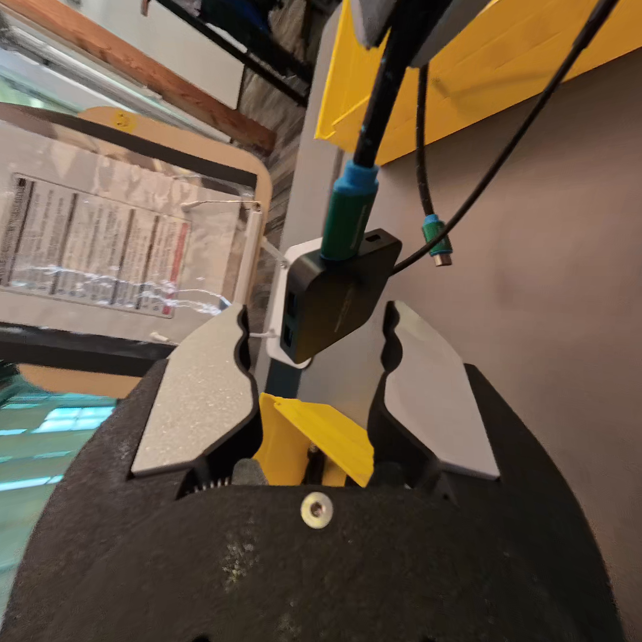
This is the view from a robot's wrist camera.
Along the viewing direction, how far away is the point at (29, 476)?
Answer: About 396.5 centimeters
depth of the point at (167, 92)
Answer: About 227.1 centimeters
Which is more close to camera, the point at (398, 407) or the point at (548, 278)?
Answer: The point at (398, 407)
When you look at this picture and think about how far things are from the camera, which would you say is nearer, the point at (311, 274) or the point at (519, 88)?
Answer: The point at (311, 274)
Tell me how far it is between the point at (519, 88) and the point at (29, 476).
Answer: About 632.3 centimeters
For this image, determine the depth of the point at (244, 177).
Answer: About 35.6 centimeters
